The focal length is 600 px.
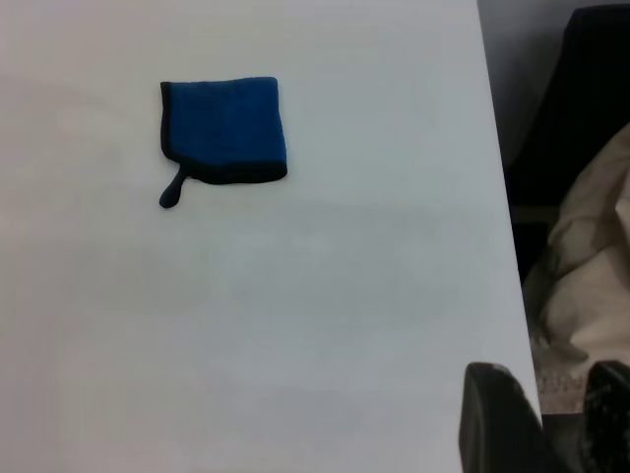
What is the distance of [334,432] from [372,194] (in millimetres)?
215

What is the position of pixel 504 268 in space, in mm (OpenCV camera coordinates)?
(169, 23, 521)

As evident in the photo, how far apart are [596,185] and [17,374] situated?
64.6 centimetres

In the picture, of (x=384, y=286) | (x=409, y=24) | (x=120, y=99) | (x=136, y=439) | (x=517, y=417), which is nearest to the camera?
(x=517, y=417)

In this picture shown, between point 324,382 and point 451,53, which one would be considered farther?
point 451,53

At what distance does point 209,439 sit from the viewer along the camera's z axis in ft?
1.443

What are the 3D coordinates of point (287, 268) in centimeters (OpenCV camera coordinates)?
(-1.9, 2.3, 50.9)

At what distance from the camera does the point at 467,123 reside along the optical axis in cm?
59.5

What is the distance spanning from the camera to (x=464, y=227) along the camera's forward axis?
21.19 inches

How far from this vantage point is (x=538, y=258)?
810 millimetres

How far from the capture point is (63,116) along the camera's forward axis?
0.571m

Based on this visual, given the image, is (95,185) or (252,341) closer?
(252,341)

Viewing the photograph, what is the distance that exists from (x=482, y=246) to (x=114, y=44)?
0.417 m

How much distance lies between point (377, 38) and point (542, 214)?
0.433m

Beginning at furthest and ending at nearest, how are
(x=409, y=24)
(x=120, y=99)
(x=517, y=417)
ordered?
(x=409, y=24) → (x=120, y=99) → (x=517, y=417)

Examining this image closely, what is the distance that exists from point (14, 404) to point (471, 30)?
0.568 meters

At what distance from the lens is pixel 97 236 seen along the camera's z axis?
0.514 m

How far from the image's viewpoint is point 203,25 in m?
0.639

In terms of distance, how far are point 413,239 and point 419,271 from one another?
0.102 feet

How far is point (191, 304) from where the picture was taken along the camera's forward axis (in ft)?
1.605

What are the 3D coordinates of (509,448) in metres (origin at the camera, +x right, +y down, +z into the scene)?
(0.029, 0.031, 0.089)

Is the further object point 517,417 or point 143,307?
point 143,307

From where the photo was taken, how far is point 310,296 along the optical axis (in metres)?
0.498
